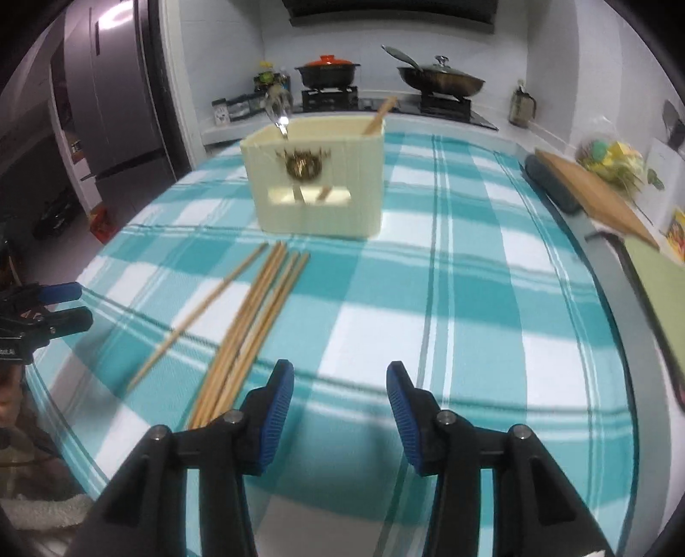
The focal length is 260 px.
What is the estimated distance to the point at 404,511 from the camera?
0.410 feet

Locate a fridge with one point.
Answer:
[111, 99]

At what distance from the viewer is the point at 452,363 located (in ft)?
0.643

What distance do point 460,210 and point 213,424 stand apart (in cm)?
39.1

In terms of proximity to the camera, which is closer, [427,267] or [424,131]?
[427,267]

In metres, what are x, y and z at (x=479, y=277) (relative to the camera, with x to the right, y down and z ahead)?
(0.154, -0.021, 0.257)

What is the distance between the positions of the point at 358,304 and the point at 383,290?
31 millimetres

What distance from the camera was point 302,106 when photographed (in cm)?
79.5

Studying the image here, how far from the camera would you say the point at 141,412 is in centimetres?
17.2

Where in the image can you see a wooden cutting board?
(595,189)

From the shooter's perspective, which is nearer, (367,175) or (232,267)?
(367,175)

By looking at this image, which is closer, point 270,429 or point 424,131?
point 270,429

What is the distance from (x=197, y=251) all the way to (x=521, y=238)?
17.81 inches

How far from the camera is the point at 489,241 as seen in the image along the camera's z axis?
296 mm

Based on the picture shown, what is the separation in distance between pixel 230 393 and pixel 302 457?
0.076 metres

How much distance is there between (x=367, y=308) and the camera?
24.1 centimetres

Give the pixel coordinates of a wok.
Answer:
(441, 79)

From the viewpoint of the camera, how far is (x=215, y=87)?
688 millimetres

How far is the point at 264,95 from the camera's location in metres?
0.864

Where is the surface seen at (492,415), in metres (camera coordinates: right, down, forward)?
(0.119, 0.091, 0.161)

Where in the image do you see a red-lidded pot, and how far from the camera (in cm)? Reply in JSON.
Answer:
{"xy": [328, 71], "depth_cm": 68.0}
